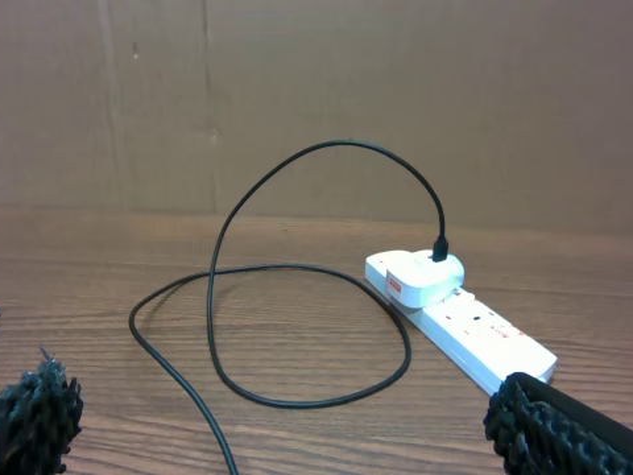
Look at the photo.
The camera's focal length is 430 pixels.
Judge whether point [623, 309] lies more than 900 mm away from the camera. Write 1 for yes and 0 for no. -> 0
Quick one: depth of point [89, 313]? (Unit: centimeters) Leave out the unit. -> 41.1
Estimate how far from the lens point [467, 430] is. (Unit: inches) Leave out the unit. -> 12.1
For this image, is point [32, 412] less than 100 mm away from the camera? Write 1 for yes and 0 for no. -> 1
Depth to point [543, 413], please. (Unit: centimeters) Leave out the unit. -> 8.2
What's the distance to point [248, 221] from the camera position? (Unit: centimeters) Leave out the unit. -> 61.8
